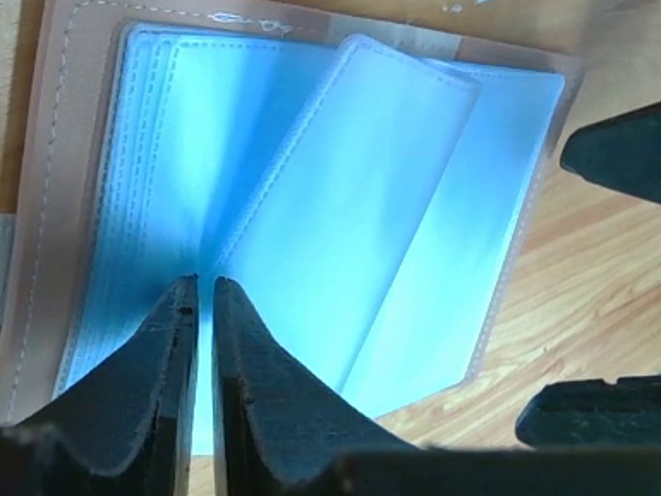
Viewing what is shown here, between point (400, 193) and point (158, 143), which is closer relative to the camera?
point (158, 143)

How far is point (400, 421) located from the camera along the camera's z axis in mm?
244

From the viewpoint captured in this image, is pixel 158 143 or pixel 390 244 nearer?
pixel 158 143

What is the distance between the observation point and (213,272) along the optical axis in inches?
5.92

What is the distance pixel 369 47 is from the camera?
0.16m

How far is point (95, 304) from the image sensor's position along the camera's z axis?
0.446 ft

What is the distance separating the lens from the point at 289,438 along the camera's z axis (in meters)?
0.08

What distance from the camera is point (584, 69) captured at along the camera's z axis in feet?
0.74

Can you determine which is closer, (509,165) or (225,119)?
(225,119)

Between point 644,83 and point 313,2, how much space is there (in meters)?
0.15

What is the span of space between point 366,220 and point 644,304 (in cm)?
21.5

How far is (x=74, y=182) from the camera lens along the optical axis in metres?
0.12

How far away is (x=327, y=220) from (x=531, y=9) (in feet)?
0.27

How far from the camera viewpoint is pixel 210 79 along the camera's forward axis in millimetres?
133

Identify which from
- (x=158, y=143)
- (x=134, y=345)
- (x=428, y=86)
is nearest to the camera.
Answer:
(x=134, y=345)

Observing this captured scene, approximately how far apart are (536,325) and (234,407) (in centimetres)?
21.1

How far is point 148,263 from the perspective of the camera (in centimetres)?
14.0

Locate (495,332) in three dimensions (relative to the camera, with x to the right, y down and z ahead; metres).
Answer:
(0.053, 0.027, 0.260)

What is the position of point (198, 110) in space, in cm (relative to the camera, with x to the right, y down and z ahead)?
(-2.4, -2.5, 13.3)

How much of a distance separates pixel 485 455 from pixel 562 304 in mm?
265

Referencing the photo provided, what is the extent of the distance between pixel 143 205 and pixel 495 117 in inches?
4.09

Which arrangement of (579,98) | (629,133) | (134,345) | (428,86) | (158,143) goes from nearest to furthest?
1. (134,345)
2. (158,143)
3. (428,86)
4. (629,133)
5. (579,98)

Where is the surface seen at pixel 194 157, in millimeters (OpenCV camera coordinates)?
(-26, -17, 138)
